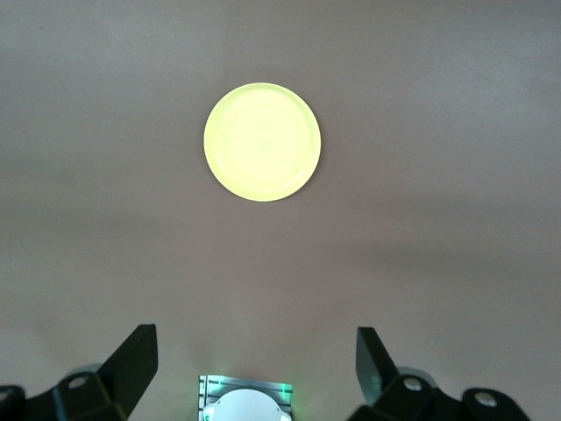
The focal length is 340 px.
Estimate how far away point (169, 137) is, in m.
0.553
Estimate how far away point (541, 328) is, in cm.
63.2
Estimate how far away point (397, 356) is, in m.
0.665
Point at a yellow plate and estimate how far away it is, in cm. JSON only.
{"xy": [261, 131], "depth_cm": 54.3}
